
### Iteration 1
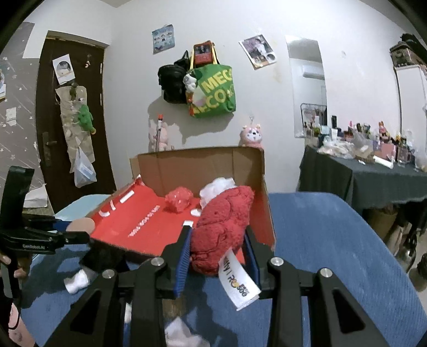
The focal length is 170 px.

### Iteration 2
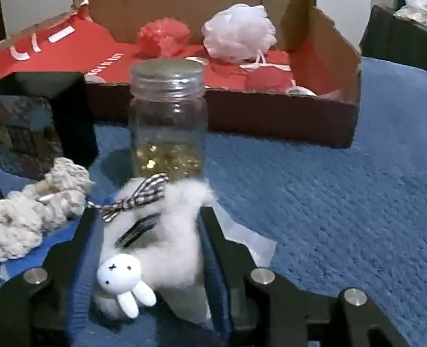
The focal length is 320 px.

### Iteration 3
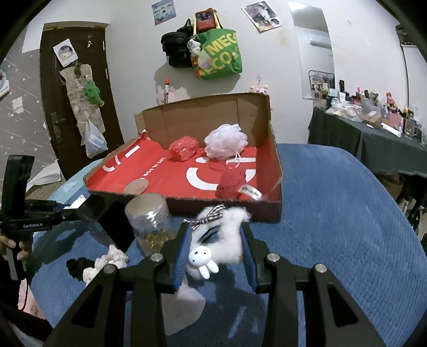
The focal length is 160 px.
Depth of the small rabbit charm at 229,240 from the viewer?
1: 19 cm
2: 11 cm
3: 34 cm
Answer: 2
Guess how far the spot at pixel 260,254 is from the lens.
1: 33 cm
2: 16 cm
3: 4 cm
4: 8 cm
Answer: 4
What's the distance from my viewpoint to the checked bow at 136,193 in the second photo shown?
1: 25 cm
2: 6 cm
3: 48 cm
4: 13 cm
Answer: 4
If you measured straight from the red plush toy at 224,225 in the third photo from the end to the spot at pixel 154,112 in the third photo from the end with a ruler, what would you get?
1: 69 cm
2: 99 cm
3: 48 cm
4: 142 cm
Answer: 4
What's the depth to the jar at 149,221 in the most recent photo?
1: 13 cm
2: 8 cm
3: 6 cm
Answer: 1
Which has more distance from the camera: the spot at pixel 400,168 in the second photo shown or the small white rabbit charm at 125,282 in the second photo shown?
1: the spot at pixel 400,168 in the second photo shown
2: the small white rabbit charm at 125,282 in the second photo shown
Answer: 1
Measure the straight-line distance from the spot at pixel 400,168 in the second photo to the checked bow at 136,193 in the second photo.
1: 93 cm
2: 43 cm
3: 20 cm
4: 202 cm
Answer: 3
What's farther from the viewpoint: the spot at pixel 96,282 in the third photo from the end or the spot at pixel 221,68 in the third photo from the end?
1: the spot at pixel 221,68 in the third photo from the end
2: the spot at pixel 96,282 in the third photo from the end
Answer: 1
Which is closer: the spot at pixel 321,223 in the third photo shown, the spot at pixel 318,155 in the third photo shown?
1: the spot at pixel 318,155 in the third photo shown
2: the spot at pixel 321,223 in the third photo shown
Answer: 2
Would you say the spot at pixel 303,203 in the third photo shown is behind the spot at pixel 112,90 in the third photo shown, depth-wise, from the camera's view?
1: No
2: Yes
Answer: 1
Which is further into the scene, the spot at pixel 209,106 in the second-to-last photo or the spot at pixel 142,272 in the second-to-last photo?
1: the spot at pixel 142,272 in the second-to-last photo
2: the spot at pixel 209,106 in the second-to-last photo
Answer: 2
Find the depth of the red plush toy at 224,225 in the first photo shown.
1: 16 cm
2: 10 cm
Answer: 2
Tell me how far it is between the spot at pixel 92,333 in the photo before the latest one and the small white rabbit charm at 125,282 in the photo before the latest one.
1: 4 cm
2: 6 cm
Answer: 1
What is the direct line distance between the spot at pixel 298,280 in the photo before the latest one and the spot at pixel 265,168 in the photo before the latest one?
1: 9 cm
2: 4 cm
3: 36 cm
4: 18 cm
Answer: 1
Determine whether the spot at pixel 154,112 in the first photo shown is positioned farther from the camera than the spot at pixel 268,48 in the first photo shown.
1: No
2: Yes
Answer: 2
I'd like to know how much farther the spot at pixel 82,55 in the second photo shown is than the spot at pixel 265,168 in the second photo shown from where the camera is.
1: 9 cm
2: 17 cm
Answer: 2
